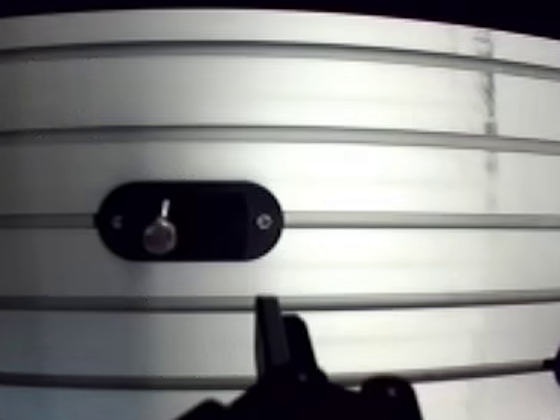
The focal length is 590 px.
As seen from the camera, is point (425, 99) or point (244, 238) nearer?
point (244, 238)

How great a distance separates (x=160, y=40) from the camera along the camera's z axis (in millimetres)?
324

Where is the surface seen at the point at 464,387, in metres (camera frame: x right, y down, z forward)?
(0.126, 0.116, 0.366)

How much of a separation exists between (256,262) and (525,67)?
22.2 cm

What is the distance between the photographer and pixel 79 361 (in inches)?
13.00

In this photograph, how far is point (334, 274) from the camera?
13.66 inches

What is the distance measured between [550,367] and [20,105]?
1.292ft

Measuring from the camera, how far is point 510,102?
13.99 inches

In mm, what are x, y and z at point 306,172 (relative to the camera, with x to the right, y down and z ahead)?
(16, -22, 341)

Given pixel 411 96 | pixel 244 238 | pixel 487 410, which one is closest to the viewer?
pixel 244 238

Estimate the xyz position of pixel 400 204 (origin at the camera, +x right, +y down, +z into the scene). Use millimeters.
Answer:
(73, -4, 349)

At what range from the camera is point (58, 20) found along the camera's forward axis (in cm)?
31.6

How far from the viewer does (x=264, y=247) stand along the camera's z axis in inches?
12.90

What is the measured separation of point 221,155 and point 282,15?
91 mm

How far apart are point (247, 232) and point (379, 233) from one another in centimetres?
8.3

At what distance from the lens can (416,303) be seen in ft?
1.19

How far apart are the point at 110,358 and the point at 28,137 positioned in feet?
0.47

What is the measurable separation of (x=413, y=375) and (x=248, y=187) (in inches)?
6.42

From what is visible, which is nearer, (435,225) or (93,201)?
(93,201)

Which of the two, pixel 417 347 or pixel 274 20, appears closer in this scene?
pixel 274 20

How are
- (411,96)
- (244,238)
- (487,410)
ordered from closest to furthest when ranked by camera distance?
(244,238), (411,96), (487,410)

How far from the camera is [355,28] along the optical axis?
1.111 ft

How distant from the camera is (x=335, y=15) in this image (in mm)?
337
